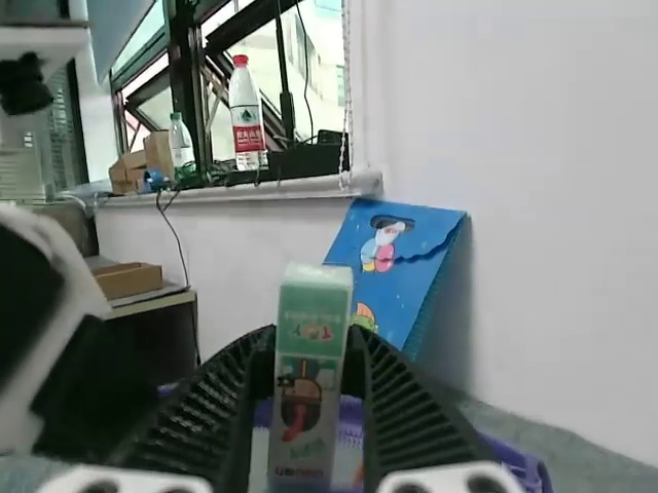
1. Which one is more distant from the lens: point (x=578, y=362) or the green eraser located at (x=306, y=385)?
Point (x=578, y=362)
